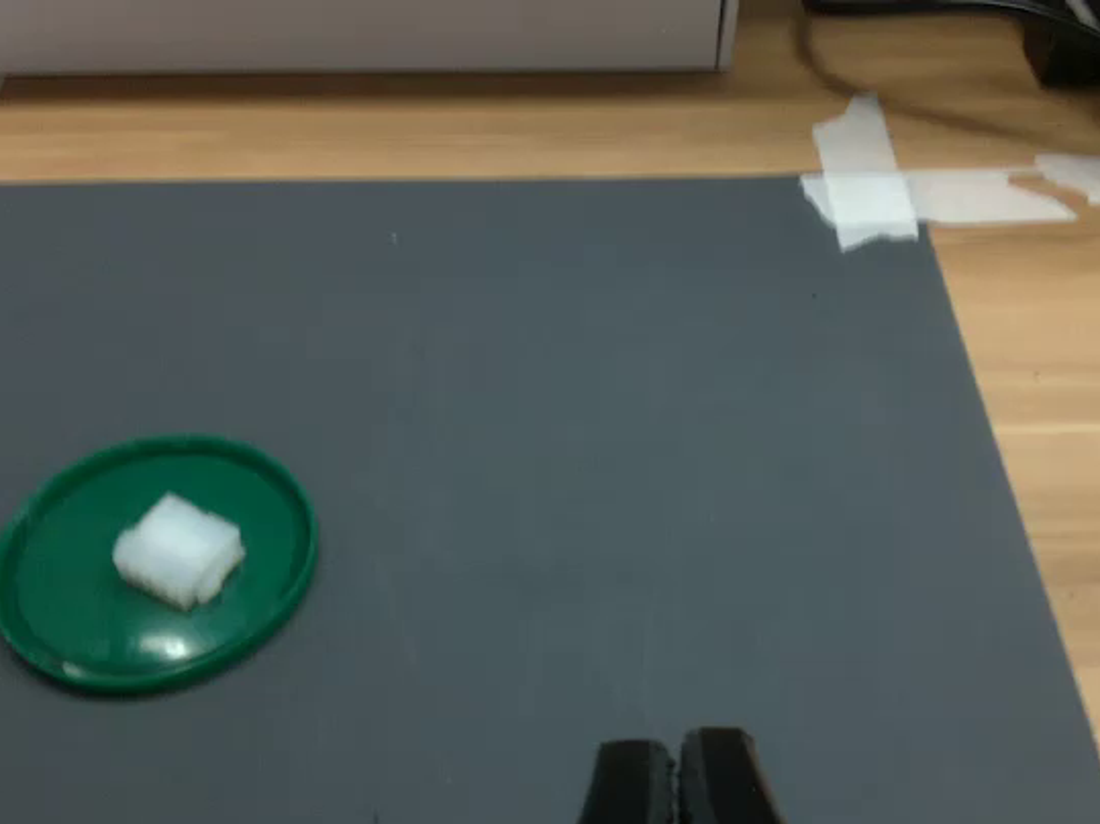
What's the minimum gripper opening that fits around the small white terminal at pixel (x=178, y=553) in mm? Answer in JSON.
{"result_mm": 28}

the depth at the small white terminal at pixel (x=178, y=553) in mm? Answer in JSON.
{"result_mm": 335}

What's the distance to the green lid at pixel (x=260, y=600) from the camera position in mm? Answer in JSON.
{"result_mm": 341}

